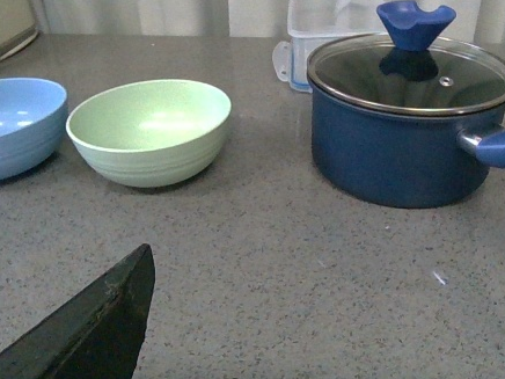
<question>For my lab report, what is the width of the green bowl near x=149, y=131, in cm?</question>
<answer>~12.3 cm</answer>
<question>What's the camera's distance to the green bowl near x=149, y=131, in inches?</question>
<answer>~17.2 in</answer>
